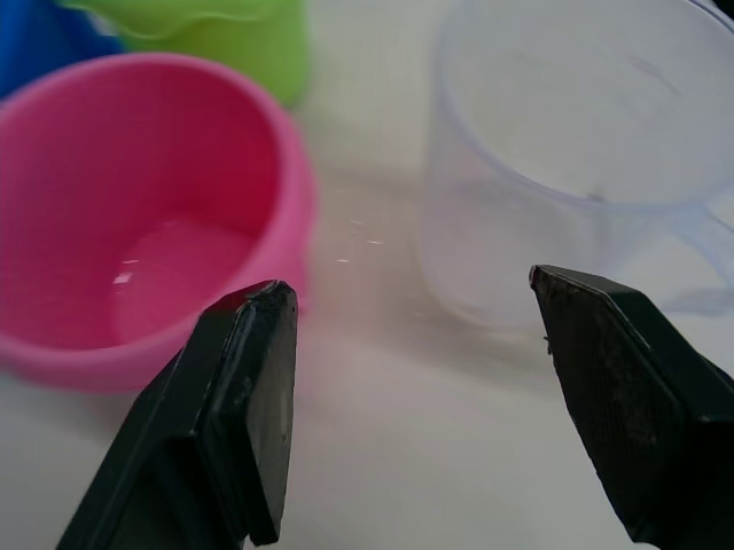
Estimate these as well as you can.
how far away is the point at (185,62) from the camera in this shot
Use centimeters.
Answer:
Roughly 15.9 centimeters
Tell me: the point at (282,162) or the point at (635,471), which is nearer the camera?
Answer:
The point at (635,471)
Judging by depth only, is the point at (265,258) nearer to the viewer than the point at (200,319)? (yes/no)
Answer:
No
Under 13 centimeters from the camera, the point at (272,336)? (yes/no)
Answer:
Yes
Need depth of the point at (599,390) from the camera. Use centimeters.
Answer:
Roughly 7.1 centimeters
